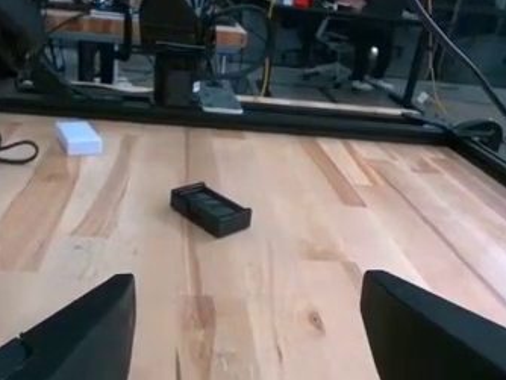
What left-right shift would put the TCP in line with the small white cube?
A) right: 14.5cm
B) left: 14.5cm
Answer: B
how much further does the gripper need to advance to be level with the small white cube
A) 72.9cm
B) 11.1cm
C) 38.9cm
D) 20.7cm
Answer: C
